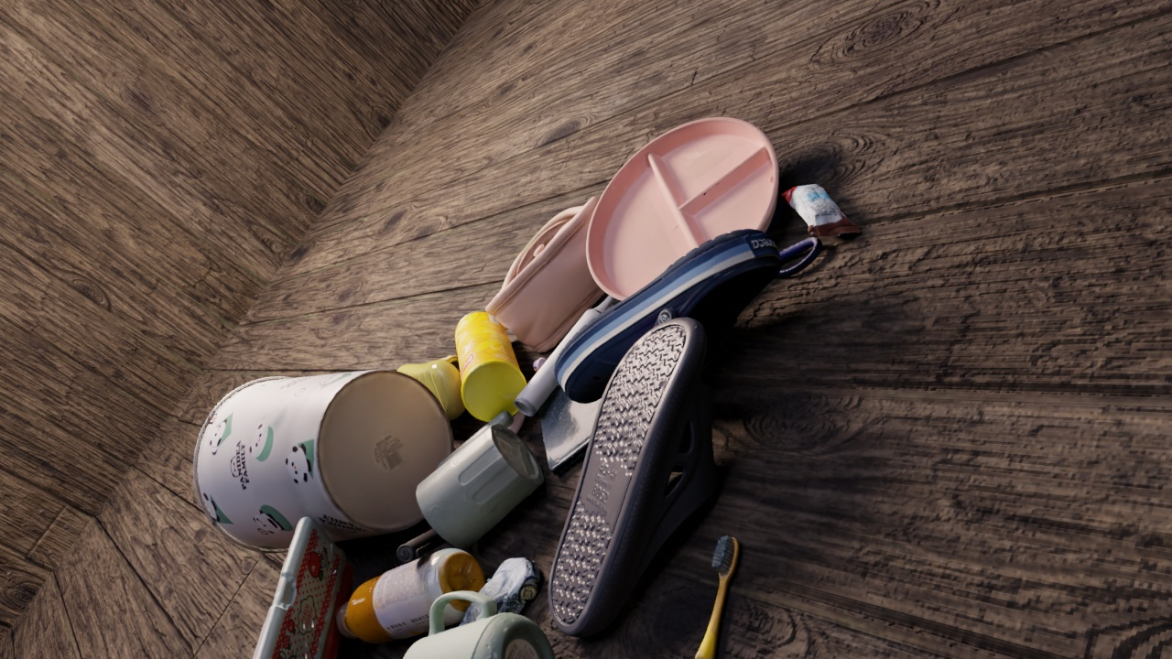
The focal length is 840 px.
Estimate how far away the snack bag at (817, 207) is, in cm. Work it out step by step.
Opposite edges: (782, 193), (860, 232)
True size parallel to the image plane ≈ 8.0 cm
Size in the image = √((860 − 782)² + (232 − 193)²) = 87 px
Distance = focal length × true size ÷ size in the image = 840 × 8.0 ÷ 87 = 77.2 cm
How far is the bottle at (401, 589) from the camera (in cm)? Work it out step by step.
Opposite edges: (339, 631), (484, 572)
True size parallel to the image plane ≈ 15.4 cm
Size in the image = √((484 − 339)² + (631 − 572)²) = 157 px
Distance = focal length × true size ÷ size in the image = 840 × 15.4 ÷ 157 = 82.4 cm
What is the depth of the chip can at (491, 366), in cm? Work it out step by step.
Opposite edges: (479, 310), (510, 414)
True size parallel to the image plane ≈ 12.9 cm
Size in the image = √((510 − 479)² + (414 − 310)²) = 109 px
Distance = focal length × true size ÷ size in the image = 840 × 12.9 ÷ 109 = 99.4 cm
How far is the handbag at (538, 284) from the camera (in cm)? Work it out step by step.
Opposite edges: (598, 198), (488, 313)
True size parallel to the image plane ≈ 20.5 cm
Size in the image = √((598 − 488)² + (313 − 198)²) = 159 px
Distance = focal length × true size ÷ size in the image = 840 × 20.5 ÷ 159 = 108.3 cm
